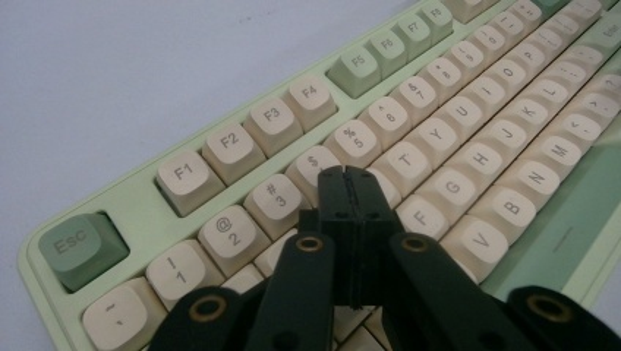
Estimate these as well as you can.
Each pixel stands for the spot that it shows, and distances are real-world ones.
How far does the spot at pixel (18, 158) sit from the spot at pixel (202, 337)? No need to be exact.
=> 17 cm
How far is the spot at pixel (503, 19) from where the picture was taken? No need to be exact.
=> 16 cm
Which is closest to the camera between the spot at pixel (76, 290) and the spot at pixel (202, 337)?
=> the spot at pixel (202, 337)
